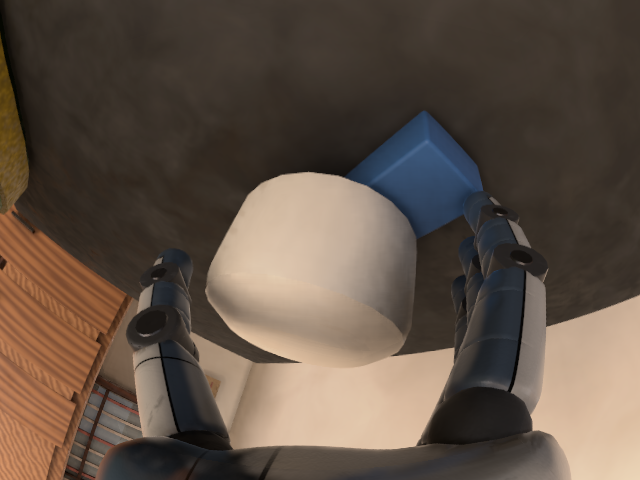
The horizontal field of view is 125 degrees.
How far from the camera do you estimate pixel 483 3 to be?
3.02 inches

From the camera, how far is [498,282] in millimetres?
62

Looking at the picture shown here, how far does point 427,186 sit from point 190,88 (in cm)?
14.0

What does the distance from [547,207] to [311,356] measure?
0.167 meters

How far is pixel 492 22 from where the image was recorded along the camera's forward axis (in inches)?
3.21

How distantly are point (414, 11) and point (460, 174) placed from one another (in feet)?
0.240

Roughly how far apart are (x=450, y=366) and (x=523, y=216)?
0.986m

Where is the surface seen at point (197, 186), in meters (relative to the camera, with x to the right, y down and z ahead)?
(-0.094, -0.041, 0.210)

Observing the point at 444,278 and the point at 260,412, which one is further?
the point at 260,412

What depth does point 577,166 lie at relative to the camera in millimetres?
115

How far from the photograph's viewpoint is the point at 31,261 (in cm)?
82.8

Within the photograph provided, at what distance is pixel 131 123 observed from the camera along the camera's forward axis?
170mm

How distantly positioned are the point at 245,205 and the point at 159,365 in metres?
0.088

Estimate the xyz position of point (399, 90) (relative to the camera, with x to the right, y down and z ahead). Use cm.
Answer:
(3.7, -7.0, 12.1)

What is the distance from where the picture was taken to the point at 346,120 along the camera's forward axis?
141 millimetres

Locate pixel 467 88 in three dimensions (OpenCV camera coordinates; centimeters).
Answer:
(6.7, -6.9, 10.9)

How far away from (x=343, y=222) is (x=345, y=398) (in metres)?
1.351

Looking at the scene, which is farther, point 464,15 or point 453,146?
point 453,146

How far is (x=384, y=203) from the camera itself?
0.418ft

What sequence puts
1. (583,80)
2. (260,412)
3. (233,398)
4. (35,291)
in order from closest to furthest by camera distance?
1. (583,80)
2. (35,291)
3. (260,412)
4. (233,398)

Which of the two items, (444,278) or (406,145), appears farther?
(444,278)

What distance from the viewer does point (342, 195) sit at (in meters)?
0.120

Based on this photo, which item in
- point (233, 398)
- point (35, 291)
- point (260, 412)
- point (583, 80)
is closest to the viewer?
point (583, 80)
